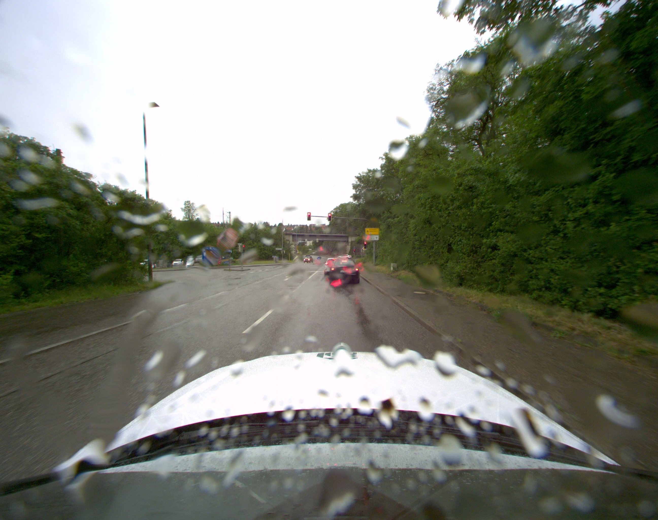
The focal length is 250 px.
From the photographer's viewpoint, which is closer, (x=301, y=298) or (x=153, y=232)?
(x=301, y=298)

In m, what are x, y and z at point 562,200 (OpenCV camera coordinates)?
(5.44, -1.35, 5.84)

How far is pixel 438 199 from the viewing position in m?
12.3

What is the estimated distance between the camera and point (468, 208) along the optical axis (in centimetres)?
943

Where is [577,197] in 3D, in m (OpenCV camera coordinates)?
(5.18, -1.27, 5.24)

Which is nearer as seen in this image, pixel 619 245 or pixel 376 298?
pixel 619 245

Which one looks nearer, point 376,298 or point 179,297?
point 376,298

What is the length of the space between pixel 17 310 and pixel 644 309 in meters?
14.9

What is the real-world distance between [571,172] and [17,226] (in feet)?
54.2

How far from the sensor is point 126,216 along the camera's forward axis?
1168 cm

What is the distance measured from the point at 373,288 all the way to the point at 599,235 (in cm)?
741

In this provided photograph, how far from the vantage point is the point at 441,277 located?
11314 mm

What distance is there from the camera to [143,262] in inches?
568

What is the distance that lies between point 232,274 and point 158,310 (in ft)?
49.2

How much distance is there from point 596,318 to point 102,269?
57.0 feet

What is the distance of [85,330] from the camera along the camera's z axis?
201 inches

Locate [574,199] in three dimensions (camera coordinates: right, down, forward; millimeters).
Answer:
(5156, -1249, 5278)

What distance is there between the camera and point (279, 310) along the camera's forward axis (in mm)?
6909

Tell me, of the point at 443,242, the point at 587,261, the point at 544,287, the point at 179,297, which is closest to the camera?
the point at 587,261

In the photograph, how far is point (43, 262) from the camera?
9.81 meters

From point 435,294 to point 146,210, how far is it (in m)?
14.8

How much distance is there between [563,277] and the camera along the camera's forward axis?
5.39 m

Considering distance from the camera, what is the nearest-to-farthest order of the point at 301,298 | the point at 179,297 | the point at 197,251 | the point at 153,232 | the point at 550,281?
the point at 550,281 → the point at 301,298 → the point at 179,297 → the point at 153,232 → the point at 197,251
